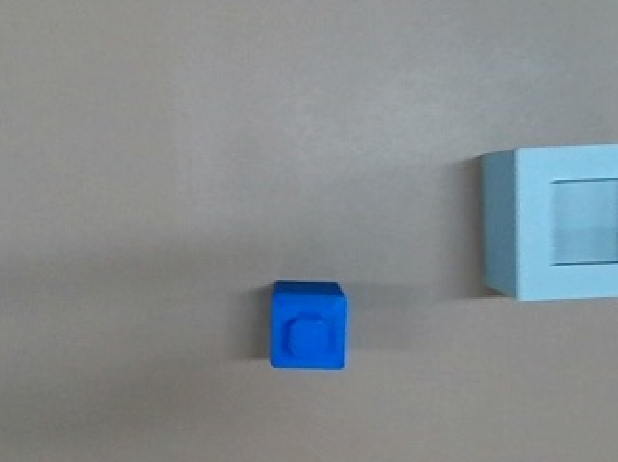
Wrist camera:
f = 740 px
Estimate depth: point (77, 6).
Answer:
499 mm.
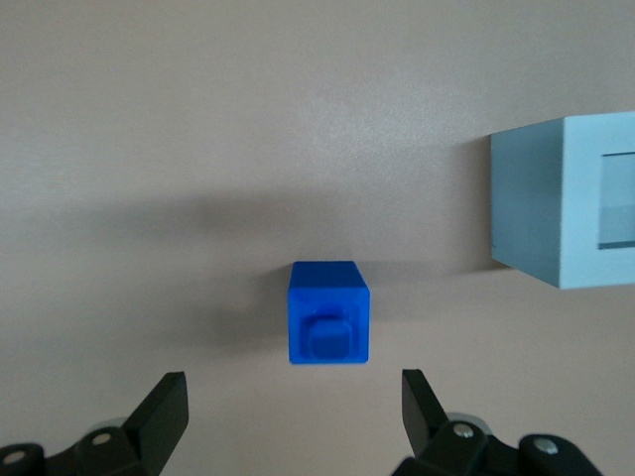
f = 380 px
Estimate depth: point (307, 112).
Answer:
260 mm.
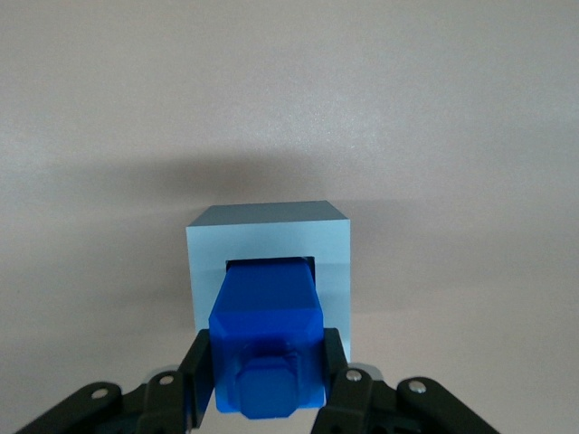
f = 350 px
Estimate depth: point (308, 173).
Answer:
266 mm.
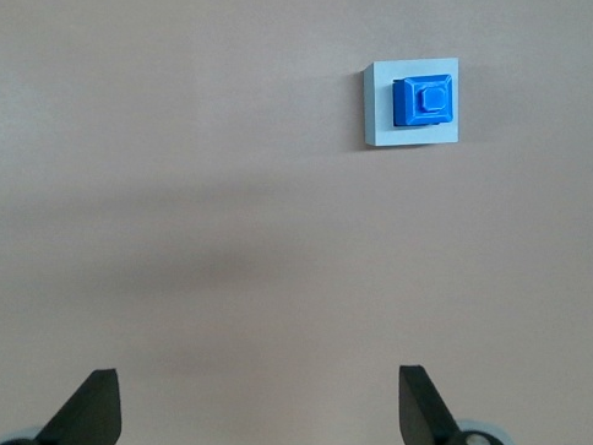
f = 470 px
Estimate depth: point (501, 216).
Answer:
610 mm.
